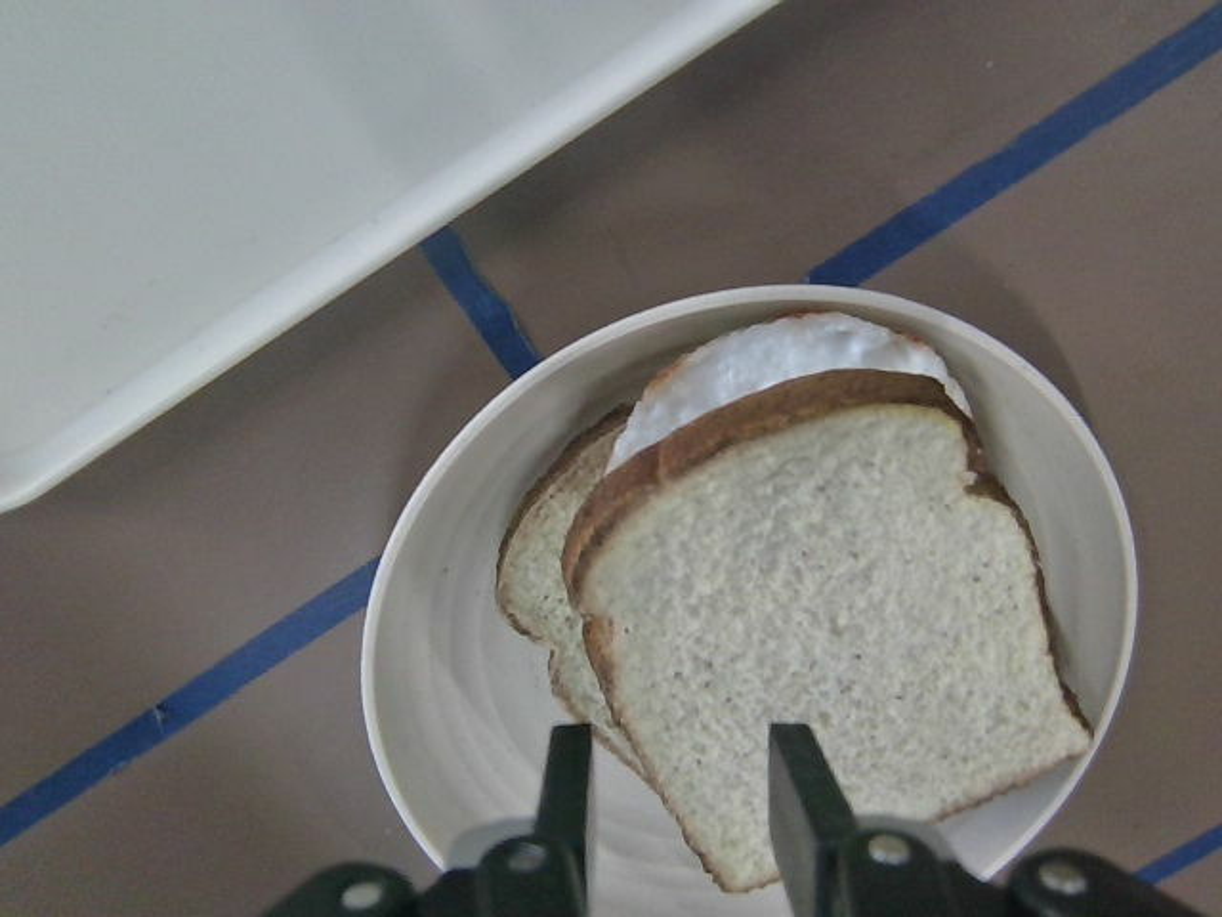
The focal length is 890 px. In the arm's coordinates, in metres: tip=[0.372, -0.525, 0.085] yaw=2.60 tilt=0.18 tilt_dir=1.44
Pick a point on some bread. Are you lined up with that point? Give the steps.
Bread: pixel (812, 558)
Going straight down, the gripper lands at: (653, 663)
Gap right in the picture ≈ 0.033 m
Gap up in the picture ≈ 0.026 m
Picture right, in the arm's axes = (cos(yaw), sin(yaw)) = (cos(2.60), sin(2.60)) = (-0.857, 0.516)
Picture up, in the arm's axes = (-sin(yaw), cos(yaw)) = (-0.516, -0.857)
Move = gap right * picture right + gap up * picture up = 0.033 * (-0.857, 0.516) + 0.026 * (-0.516, -0.857) = (-0.042, -0.005) m
New position = tip + move = (0.372, -0.525) + (-0.042, -0.005) = (0.330, -0.530) m
Distance to move = sqrt((-0.042)^2 + (-0.005)^2) = 0.042 m
Lined up (within 0.02 m)? 0.042 >= 0.02, so no
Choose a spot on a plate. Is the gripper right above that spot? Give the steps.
Plate: pixel (461, 705)
Going straight down, the gripper lands at: (653, 663)
Gap right in the picture ≈ -0.049 m
Gap up in the picture ≈ -0.029 m
Picture right, in the arm's axes = (cos(yaw), sin(yaw)) = (cos(2.60), sin(2.60)) = (-0.857, 0.516)
Picture up, in the arm's axes = (-sin(yaw), cos(yaw)) = (-0.516, -0.857)
Move = gap right * picture right + gap up * picture up = -0.049 * (-0.857, 0.516) + (-0.029) * (-0.516, -0.857) = (0.057, 0.000) m
New position = tip + move = (0.372, -0.525) + (0.057, 0.000) = (0.429, -0.525) m
Distance to move = sqrt(0.057^2 + 0.000^2) = 0.057 m
Lined up (within 0.02 m)? 0.057 >= 0.02, so no
